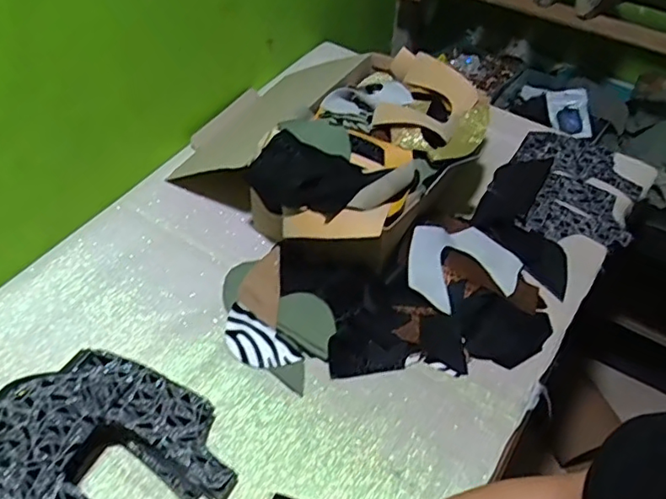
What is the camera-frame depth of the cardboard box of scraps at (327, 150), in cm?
79.7
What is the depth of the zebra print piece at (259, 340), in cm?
67.7
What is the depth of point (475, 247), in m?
0.718
